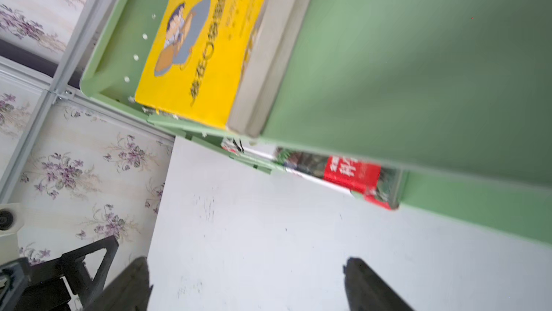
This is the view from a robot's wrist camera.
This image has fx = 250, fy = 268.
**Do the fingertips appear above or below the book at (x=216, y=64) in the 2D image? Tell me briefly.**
In the 2D image, the fingertips are below the book at (x=216, y=64).

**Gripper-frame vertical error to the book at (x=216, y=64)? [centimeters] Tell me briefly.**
The gripper should go 5.0 centimeters up.

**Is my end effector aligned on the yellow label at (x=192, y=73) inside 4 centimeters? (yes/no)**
no

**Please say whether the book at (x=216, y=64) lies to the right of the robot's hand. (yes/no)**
no

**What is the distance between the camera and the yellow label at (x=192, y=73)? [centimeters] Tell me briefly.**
About 19.2 centimeters from the camera.

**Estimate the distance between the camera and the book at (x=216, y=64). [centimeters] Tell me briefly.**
Somewhere near 16.6 centimeters.

